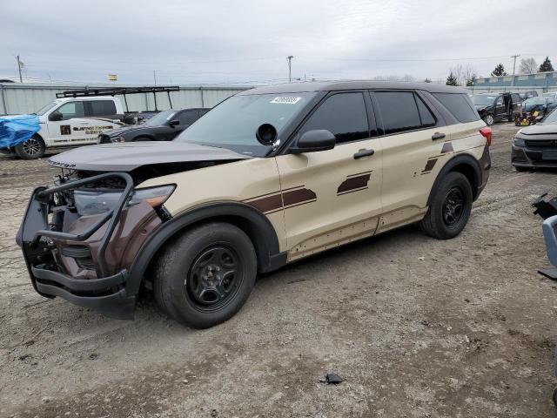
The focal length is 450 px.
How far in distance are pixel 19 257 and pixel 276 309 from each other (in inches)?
120

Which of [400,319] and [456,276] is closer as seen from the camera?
[400,319]

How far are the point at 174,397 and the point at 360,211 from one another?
89.9 inches

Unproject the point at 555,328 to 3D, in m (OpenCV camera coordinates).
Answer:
(2.01, 0.87, 3.28)

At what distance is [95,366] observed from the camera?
2943 millimetres

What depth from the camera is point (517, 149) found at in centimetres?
925

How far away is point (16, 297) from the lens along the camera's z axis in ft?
12.8

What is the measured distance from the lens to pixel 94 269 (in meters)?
2.82

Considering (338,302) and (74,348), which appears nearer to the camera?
(74,348)

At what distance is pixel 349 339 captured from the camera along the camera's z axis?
3189 millimetres

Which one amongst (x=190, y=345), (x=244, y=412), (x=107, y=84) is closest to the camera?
(x=244, y=412)

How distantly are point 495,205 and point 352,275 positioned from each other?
3560 mm

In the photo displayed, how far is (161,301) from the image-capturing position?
306cm

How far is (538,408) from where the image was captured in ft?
8.15

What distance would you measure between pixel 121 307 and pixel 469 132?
422 cm

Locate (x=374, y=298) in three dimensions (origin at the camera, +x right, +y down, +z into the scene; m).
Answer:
(0.81, 0.75, 3.82)

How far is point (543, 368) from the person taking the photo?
112 inches

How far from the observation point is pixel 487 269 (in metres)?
4.38

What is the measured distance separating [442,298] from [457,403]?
1.35 m

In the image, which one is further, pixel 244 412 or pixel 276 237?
pixel 276 237

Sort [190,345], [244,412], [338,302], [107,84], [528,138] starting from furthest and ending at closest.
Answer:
[107,84]
[528,138]
[338,302]
[190,345]
[244,412]

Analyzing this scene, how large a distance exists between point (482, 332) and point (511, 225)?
116 inches

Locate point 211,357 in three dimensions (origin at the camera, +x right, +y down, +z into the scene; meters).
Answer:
(-0.45, 0.98, 3.00)
